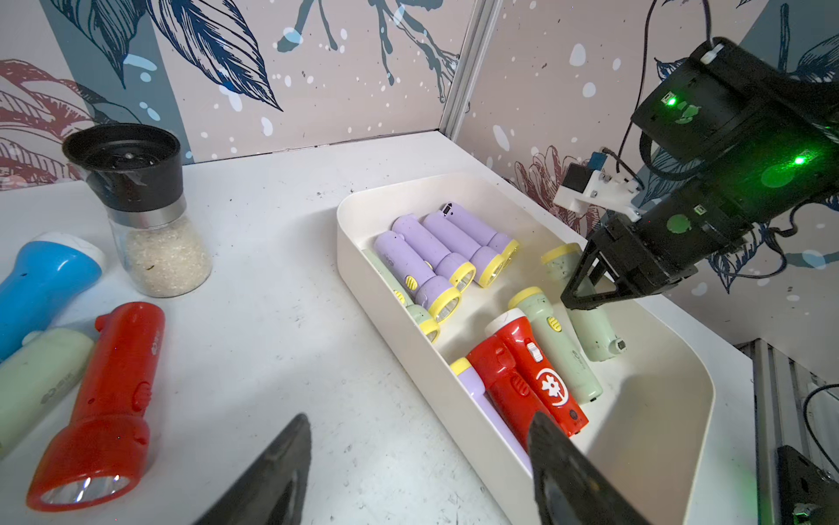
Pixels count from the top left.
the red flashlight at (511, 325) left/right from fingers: 9.7 centimetres to the right.
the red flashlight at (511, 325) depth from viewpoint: 30.3 centimetres.
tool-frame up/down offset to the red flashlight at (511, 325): 10.8 centimetres down.
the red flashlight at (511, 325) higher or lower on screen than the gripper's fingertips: Higher.
